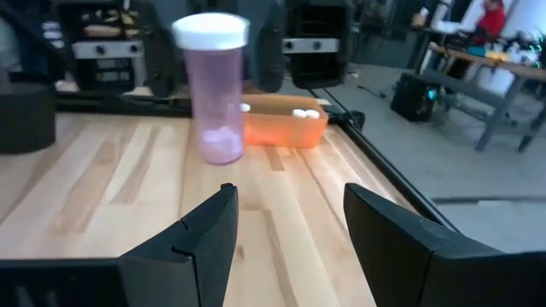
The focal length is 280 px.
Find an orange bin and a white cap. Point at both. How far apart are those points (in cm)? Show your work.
Orange bin: at (274, 129), depth ~ 51.7 cm
White cap: at (207, 31), depth ~ 9.4 cm
Offset across the image ~ 2.6 cm
Depth offset = 51.7 - 9.4 = 42.3 cm
Distance = sqrt(offset across the image**2 + depth offset**2) = sqrt(2.6**2 + 42.3**2) = 42.4 cm
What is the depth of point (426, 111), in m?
3.138
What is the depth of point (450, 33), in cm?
321.2
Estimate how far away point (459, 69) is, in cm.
315.9
